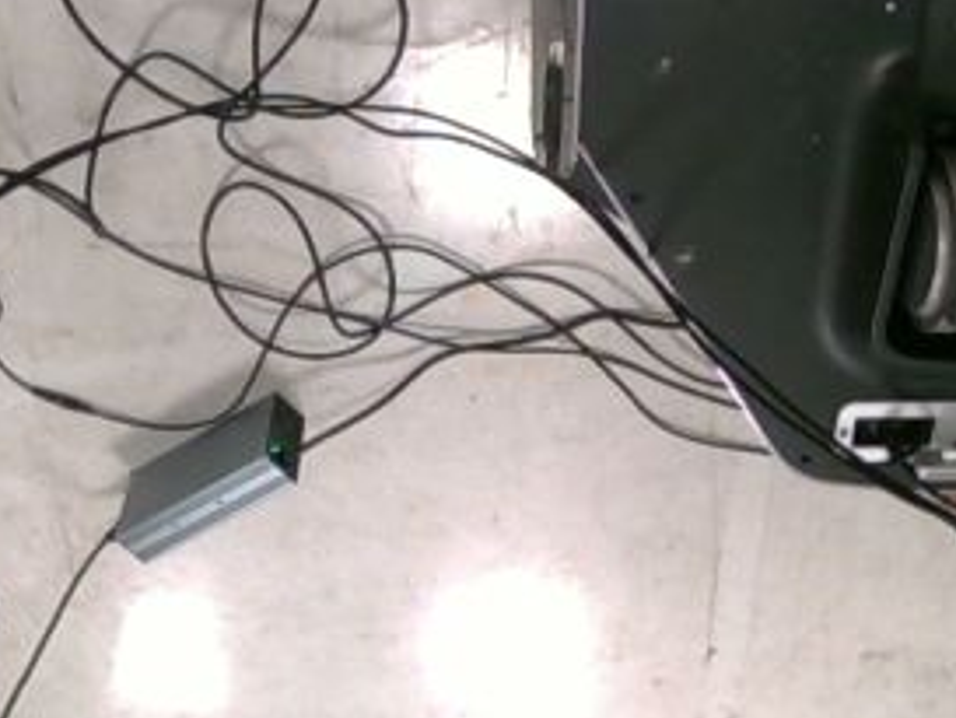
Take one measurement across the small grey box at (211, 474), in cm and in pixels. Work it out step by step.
Real span ≈ 21.8 cm
Endpoints: (117, 527), (301, 426)
Apparent span = √((301 − 117)² + (527 − 426)²) = 210 px
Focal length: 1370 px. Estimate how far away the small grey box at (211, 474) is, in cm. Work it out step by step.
Depth = focal length × real span / apparent span = 1370 × 21.8 / 210 = 142.2 cm
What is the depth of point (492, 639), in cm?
165.5
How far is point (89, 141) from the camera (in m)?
1.248
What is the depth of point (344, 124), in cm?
123.6
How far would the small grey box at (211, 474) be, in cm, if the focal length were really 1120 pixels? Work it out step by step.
Depth = focal length × real span / apparent span = 1120 × 21.8 / 210 = 116.3 cm
